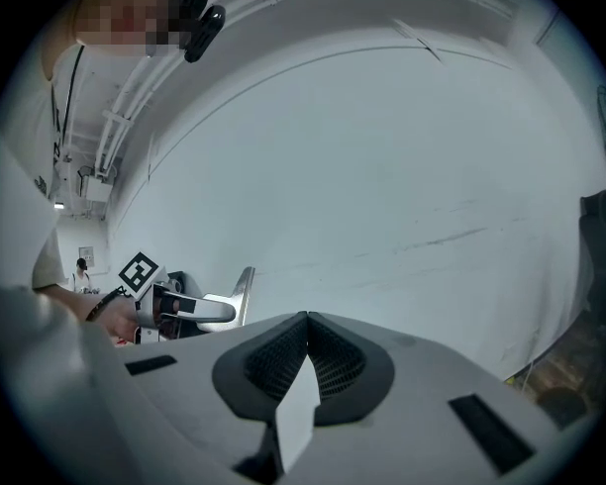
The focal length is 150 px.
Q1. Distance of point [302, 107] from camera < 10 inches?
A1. No.

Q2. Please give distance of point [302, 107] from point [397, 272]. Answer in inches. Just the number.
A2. 30.8

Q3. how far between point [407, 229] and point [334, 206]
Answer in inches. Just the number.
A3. 10.5

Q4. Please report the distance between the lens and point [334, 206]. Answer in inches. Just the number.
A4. 20.4

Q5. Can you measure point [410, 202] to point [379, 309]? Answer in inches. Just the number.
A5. 15.6

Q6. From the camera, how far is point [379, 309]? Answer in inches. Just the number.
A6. 19.1

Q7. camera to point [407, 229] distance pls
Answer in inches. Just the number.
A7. 17.4

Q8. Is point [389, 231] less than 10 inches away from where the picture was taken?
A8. No.

